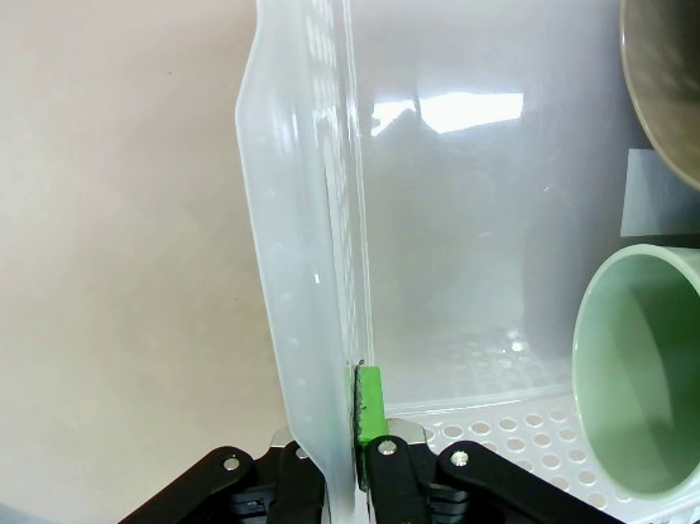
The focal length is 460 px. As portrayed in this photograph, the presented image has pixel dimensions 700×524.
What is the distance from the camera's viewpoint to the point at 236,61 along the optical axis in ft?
0.500

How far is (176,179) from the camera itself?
172 mm

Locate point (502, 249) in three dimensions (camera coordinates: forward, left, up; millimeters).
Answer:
(198, -68, 6)

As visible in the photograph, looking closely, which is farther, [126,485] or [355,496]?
[126,485]

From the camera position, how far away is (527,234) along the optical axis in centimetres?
19.6

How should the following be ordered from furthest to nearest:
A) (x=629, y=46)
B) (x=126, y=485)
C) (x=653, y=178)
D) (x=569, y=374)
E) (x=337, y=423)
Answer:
(x=126, y=485) > (x=569, y=374) > (x=653, y=178) > (x=629, y=46) > (x=337, y=423)

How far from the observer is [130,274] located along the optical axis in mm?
191

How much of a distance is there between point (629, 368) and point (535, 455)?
0.060 metres

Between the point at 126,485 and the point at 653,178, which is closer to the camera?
the point at 653,178

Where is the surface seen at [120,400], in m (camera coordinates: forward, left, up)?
(0.223, 0.126, -0.077)

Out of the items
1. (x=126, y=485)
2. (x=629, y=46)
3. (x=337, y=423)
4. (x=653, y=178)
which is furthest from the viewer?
(x=126, y=485)

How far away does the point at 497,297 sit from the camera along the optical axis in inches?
8.09

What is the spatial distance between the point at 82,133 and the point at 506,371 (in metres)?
0.227

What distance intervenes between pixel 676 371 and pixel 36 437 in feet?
1.252

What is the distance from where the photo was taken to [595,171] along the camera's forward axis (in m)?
0.186

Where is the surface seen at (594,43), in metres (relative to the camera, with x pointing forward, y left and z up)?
(0.166, -0.108, 0.096)

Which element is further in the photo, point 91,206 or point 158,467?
point 158,467

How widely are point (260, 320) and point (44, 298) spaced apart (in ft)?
0.390

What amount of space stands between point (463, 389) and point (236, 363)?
4.42 inches

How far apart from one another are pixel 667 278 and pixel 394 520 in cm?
16.0

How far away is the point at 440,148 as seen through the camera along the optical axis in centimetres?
18.2

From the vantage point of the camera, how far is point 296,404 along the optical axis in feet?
0.301

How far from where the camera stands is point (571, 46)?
16.7cm
